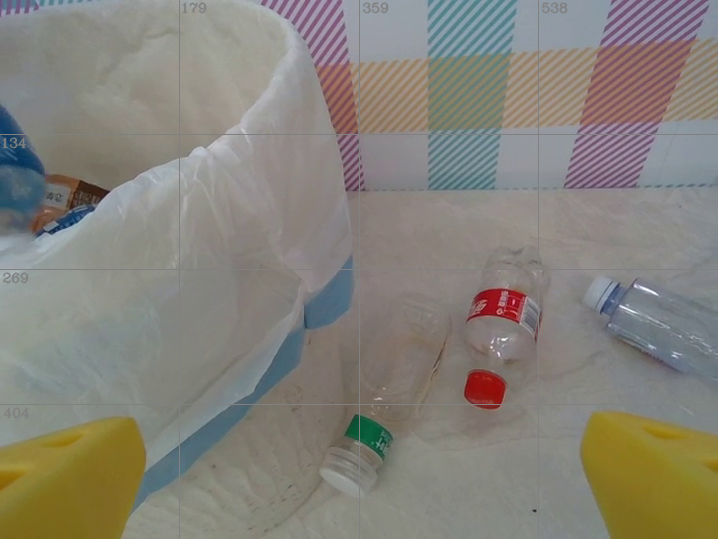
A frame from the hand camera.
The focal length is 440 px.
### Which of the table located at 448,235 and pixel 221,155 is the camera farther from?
The table located at 448,235

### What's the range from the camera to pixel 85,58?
Approximately 287 mm

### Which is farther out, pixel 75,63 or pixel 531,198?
Pixel 531,198

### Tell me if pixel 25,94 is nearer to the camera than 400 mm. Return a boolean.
True

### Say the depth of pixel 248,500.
Approximately 269 mm

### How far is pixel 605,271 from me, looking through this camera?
Approximately 463 mm

